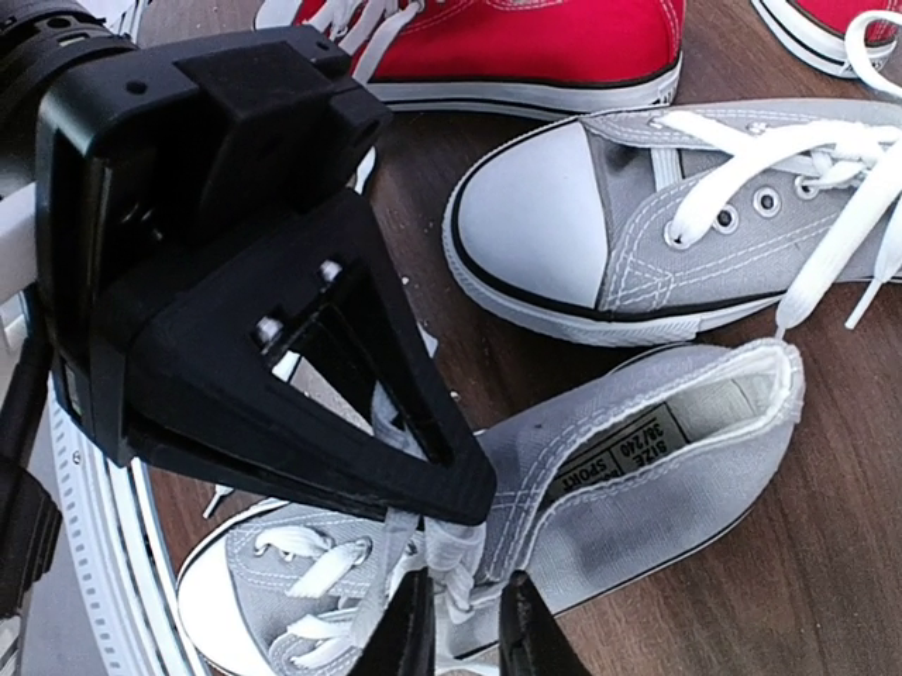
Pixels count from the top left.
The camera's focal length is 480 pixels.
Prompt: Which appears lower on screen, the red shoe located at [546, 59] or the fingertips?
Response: the fingertips

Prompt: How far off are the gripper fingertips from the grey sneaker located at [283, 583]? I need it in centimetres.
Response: 8.0

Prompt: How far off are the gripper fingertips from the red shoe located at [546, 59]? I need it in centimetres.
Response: 18.1

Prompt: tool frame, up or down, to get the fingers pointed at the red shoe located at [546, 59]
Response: up

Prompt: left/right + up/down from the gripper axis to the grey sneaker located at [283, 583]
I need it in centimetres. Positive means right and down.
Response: (-5.9, 4.4)

